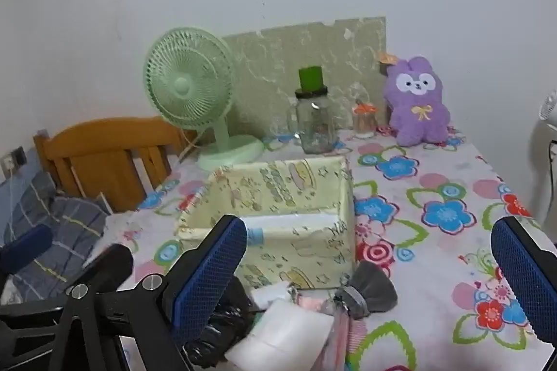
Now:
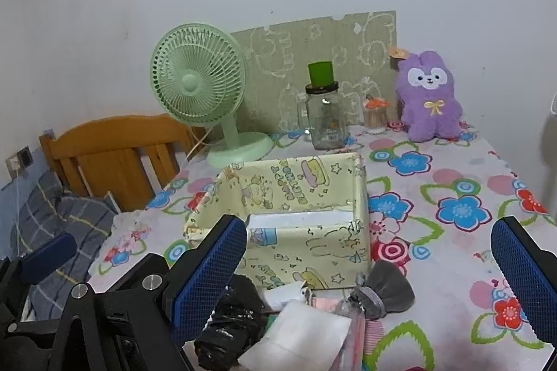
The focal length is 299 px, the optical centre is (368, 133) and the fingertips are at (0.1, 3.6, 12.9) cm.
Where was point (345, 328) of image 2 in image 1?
[329, 326]
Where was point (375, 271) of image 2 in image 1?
[359, 272]
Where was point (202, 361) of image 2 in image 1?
[191, 357]
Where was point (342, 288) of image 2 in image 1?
[328, 288]
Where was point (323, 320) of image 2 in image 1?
[308, 318]
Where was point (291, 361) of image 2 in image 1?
[276, 358]
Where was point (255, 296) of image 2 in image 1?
[243, 294]
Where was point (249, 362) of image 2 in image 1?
[235, 358]
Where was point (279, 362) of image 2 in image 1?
[265, 358]
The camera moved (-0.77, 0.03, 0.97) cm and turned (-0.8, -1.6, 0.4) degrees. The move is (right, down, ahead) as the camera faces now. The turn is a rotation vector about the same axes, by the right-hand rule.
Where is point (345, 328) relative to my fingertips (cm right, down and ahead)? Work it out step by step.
In image 1: (329, 326)
Lens distortion: too large to triangulate
Depth ≈ 21.0 cm
Right of the camera ≈ -1.8 cm
Down from the camera ≈ 16.2 cm
From the fingertips = (right, down, depth) − fingertips = (-1.8, 16.2, 21.0) − (0.1, 3.6, 12.9) = (-1.9, 12.6, 8.1) cm
Between the fingers? no
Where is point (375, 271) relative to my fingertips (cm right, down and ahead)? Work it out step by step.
In image 1: (359, 272)
Lens distortion: small
Without the rotation = (359, 272) rotated by (0.8, 1.6, -0.4) degrees = (368, 267)
Parallax in x = 368 − 375 = -7 px, too small to triangulate
Depth ≈ 27.7 cm
Right of the camera ≈ 0.8 cm
Down from the camera ≈ 13.8 cm
From the fingertips = (right, down, depth) − fingertips = (0.8, 13.8, 27.7) − (0.1, 3.6, 12.9) = (0.7, 10.2, 14.8) cm
Between the fingers? no
